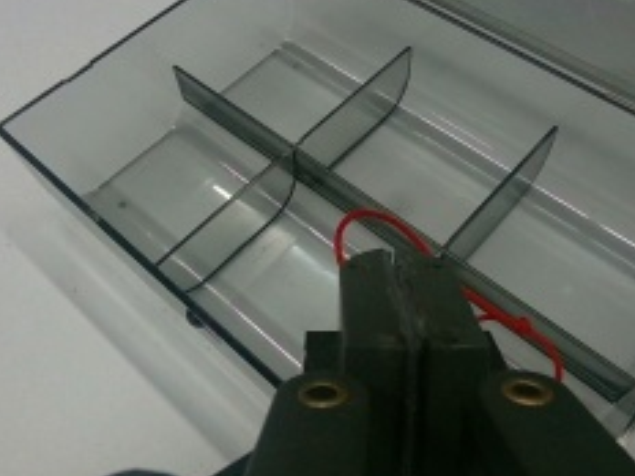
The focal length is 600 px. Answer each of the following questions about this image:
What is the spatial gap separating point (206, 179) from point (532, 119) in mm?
123

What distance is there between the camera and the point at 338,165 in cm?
21.7

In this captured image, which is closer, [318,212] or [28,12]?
[318,212]

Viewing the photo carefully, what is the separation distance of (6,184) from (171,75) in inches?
2.96

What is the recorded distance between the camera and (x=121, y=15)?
0.279 metres

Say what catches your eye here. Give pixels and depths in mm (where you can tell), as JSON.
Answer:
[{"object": "long divider", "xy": [307, 162], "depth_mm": 195}, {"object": "clear plastic box", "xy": [116, 190]}]

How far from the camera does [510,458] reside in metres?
0.060

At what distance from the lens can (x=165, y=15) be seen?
201 mm

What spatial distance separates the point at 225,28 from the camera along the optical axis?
226 millimetres

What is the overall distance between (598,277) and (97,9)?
0.803 ft

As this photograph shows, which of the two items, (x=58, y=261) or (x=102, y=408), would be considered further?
(x=58, y=261)

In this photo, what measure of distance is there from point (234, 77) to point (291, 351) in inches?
4.76

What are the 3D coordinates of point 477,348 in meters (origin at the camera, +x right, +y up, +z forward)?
(0.020, -0.014, 0.074)

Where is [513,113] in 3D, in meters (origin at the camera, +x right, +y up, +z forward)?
(0.074, 0.047, 0.224)

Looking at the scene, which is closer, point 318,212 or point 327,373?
point 327,373

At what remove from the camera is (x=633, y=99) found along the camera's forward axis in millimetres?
166

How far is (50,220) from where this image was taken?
0.712ft

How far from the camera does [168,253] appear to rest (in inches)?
7.89
